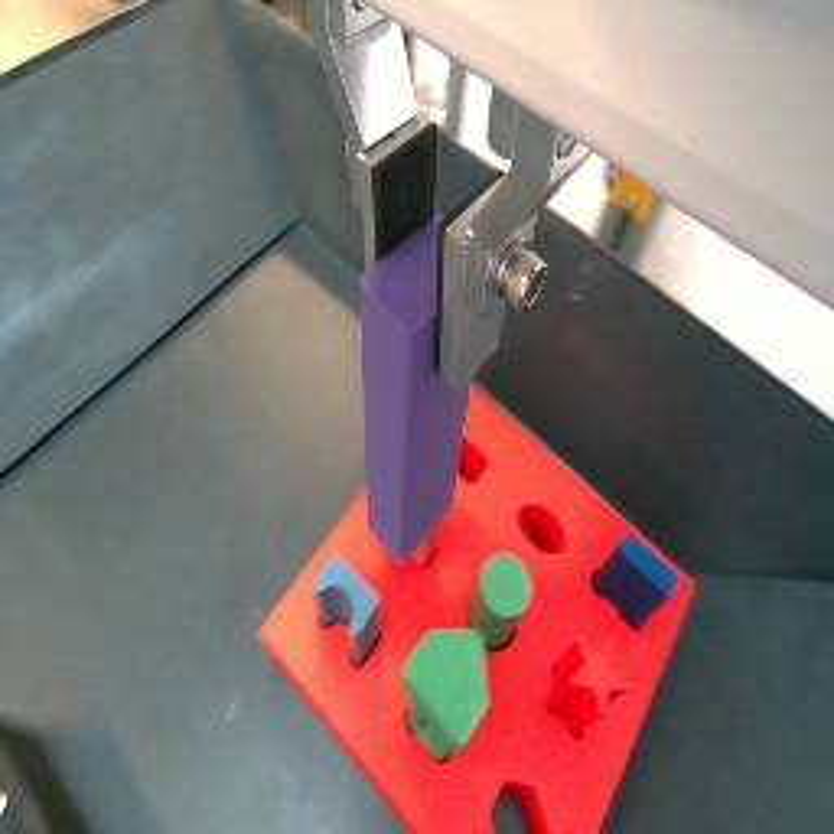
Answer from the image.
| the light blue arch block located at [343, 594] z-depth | 12.8 inches. |
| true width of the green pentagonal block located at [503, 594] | 1.4 inches. |
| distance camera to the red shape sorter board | 16.0 inches. |
